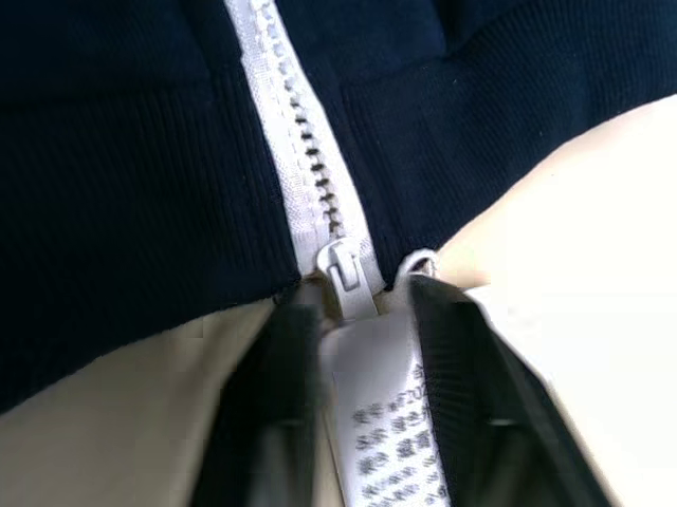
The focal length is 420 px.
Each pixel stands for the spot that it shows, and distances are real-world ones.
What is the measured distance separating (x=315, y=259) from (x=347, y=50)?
0.158 feet

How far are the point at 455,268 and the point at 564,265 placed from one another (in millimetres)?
46

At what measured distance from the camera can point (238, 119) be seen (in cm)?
8.6

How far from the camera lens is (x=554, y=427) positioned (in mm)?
61

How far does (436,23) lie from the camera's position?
0.10 metres

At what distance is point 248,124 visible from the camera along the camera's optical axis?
87 mm

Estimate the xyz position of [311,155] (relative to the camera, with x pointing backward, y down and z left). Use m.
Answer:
(-0.093, -0.022, 0.005)

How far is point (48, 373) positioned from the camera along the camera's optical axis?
0.07 m

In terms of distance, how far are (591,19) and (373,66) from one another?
0.201 ft

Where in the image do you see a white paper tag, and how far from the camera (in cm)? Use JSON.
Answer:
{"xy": [386, 424], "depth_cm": 9.6}

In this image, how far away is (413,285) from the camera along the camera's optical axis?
8.8cm

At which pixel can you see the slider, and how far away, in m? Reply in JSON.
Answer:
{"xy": [344, 269], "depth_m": 0.097}

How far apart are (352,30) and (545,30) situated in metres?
0.05

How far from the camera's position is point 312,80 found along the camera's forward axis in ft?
0.30

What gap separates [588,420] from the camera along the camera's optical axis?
141 millimetres

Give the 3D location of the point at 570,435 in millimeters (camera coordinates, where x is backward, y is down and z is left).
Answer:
(-61, 27, -35)

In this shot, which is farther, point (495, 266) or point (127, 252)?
point (495, 266)

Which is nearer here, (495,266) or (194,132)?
(194,132)
